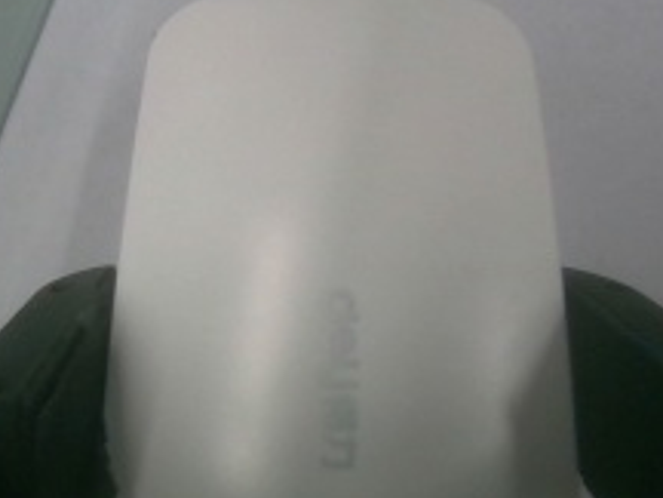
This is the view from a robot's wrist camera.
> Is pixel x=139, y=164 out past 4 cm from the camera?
yes
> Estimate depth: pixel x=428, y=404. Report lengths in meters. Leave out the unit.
0.079
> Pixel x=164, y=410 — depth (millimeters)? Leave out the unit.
78
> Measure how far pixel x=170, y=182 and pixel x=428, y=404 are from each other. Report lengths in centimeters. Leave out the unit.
4.2
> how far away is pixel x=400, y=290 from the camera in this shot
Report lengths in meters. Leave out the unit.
0.083
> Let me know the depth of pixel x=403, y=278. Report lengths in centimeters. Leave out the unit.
8.3
